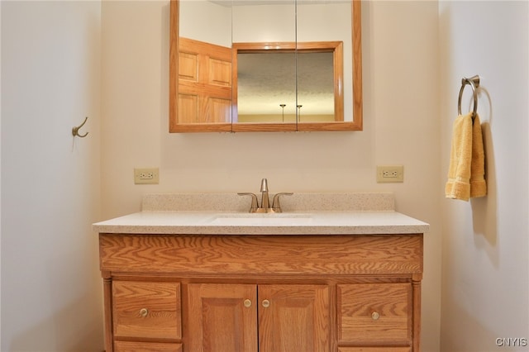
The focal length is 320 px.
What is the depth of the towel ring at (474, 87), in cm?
121.4
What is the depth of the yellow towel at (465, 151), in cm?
115.5
